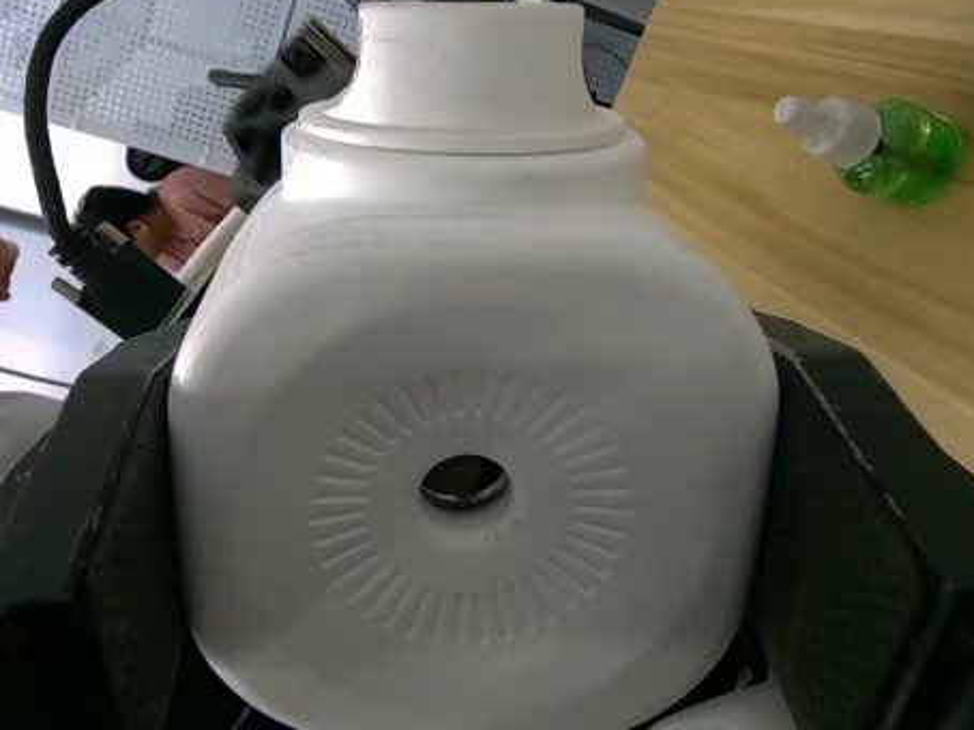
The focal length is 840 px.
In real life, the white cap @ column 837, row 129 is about 42 millimetres long.
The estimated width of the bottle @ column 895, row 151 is 39 millimetres.
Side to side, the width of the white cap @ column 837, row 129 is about 25 millimetres.
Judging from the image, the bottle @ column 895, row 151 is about 85 millimetres long.
